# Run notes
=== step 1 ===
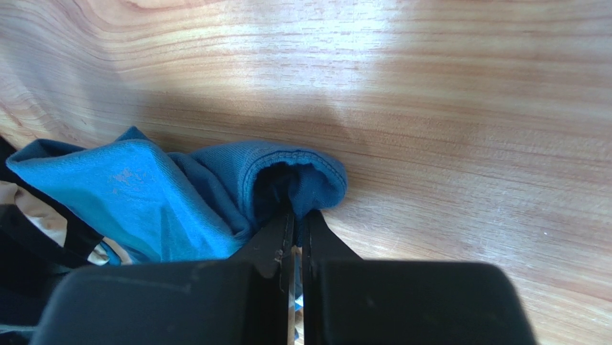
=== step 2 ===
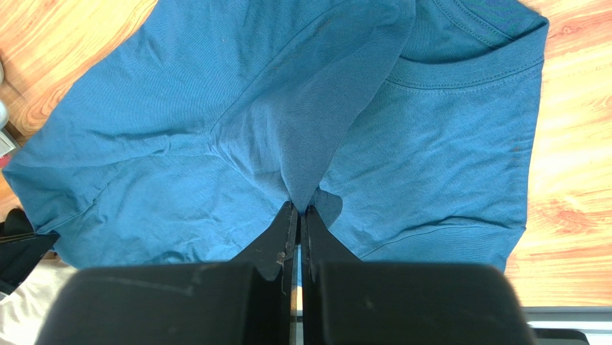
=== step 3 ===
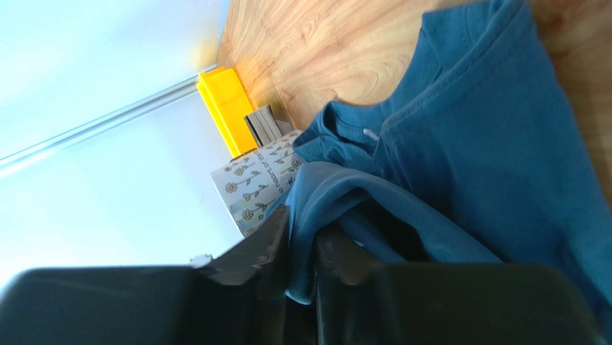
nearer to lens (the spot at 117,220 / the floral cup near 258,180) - the floral cup near 258,180
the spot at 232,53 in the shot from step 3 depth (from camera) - 0.527 m
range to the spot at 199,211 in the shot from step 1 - 0.125 m
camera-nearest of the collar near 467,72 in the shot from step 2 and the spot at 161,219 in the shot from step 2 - the collar near 467,72 in the shot from step 2
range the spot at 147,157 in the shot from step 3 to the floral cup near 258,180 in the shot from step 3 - 0.581 m
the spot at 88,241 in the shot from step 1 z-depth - 0.375 m
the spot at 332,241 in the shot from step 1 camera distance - 0.095 m
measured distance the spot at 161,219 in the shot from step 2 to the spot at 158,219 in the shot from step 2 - 0.005 m
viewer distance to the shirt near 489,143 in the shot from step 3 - 0.114 m
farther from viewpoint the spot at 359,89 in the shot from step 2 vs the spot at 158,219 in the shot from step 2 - the spot at 158,219 in the shot from step 2
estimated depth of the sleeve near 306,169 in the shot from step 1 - 0.123 m
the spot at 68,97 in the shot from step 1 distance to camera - 0.199 m
